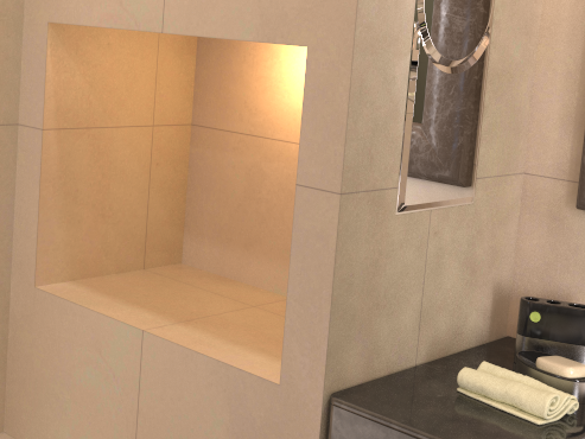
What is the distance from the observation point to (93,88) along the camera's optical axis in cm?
194

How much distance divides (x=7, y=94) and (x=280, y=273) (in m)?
0.61

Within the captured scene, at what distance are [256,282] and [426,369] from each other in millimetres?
520

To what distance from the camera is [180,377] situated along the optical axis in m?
1.68

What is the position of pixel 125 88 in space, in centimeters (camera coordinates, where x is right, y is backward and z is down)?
(-32, -200, -25)

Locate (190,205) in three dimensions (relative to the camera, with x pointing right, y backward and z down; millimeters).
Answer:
(-212, -2176, -28)

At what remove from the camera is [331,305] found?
4.82 feet

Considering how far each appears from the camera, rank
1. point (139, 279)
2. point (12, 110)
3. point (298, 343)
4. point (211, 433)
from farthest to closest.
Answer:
point (139, 279) > point (12, 110) > point (211, 433) > point (298, 343)

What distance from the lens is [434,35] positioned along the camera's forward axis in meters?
1.53

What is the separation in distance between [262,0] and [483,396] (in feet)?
2.11

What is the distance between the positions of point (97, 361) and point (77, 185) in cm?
34

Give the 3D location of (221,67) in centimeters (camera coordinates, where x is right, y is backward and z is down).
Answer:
(-14, -208, -30)

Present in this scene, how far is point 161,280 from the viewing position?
2055mm

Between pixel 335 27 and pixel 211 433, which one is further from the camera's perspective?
pixel 211 433

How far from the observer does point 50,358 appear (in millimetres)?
1910

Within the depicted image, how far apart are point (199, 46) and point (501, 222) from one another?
2.36 ft

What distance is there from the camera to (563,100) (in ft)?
5.76

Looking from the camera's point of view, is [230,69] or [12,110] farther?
[230,69]

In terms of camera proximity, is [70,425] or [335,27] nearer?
[335,27]

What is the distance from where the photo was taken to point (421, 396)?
1.52m

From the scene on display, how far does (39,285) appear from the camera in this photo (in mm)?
1932

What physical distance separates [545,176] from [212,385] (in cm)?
65

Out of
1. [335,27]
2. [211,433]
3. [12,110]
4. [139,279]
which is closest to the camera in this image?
[335,27]
